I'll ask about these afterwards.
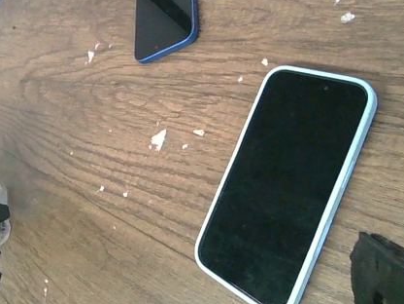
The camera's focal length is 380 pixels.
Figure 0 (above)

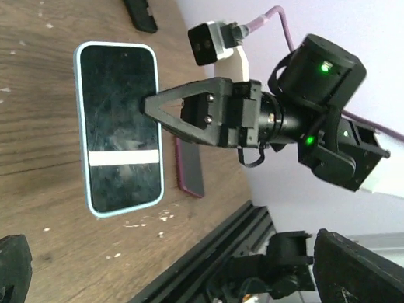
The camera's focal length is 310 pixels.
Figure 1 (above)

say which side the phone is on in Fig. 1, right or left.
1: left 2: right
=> 1
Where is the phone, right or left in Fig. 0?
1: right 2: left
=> 1
